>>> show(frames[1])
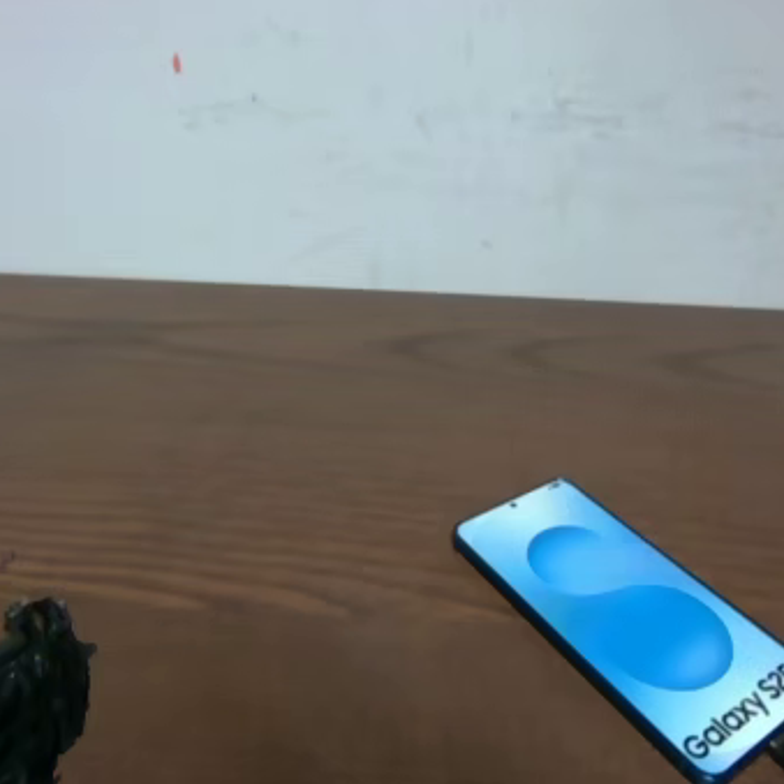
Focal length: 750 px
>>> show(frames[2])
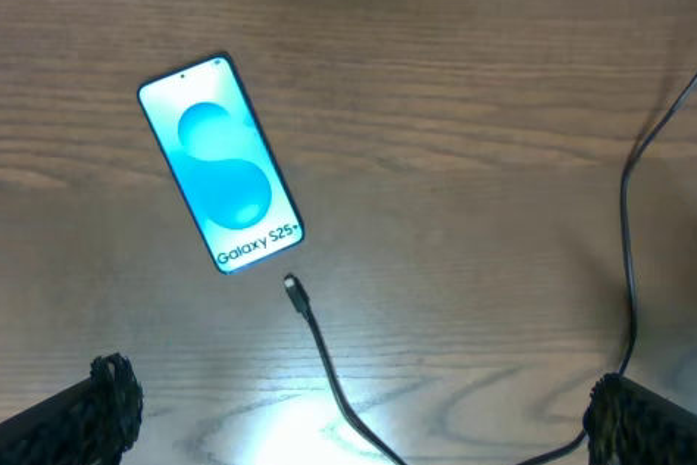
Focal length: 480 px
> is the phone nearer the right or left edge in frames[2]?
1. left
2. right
1
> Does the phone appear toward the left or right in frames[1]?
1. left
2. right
2
